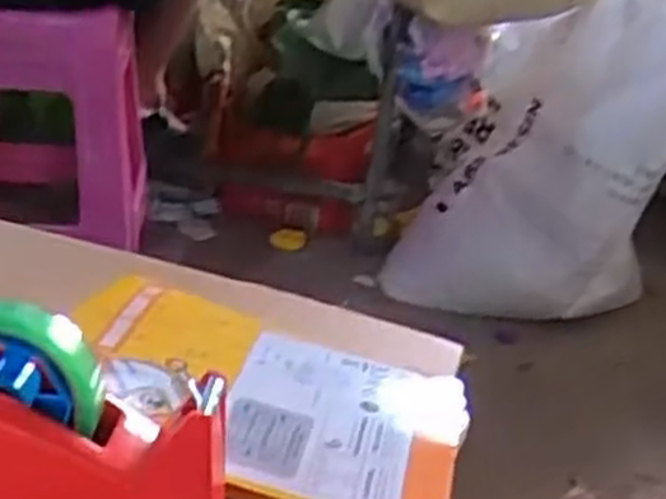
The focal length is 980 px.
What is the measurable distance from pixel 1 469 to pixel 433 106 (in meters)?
1.25

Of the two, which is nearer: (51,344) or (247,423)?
(51,344)

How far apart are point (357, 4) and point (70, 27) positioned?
832 mm

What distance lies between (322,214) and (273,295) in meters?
1.06

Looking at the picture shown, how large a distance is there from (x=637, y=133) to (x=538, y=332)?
13.97 inches

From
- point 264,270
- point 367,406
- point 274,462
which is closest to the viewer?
point 274,462

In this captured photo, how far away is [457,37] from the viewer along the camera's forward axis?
151.7 cm

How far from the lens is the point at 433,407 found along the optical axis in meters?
0.63

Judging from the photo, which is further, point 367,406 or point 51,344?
point 367,406

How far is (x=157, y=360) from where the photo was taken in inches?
24.30

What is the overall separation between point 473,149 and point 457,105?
9.0cm

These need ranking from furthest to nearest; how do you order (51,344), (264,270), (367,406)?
1. (264,270)
2. (367,406)
3. (51,344)

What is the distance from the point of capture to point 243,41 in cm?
190.3

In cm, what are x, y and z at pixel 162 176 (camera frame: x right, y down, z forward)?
(-31.1, -13.4, 177.0)

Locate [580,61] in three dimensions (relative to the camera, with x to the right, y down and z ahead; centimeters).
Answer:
(36.6, -28.5, 157.9)

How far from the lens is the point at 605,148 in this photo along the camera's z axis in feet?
4.75

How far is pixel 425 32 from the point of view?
1.47m

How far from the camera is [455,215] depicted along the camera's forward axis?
1.62 m

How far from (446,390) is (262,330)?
4.99 inches

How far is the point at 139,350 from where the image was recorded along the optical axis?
2.019 feet

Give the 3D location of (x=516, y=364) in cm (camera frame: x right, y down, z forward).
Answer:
(25.7, 16.6, 147.9)

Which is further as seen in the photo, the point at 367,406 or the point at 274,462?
the point at 367,406

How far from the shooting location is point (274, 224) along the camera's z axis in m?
1.77
